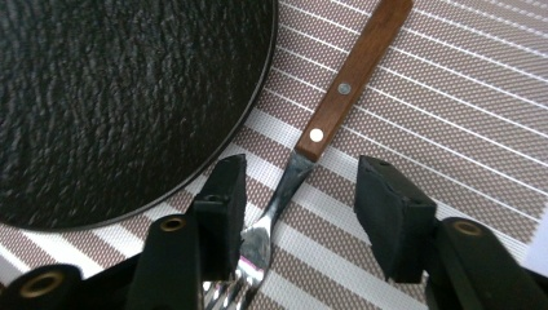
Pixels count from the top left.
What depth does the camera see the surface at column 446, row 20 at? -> 149 mm
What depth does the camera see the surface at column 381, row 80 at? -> 147 mm
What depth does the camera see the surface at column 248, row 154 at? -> 150 mm
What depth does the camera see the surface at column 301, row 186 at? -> 143 mm
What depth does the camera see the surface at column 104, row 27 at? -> 169 mm
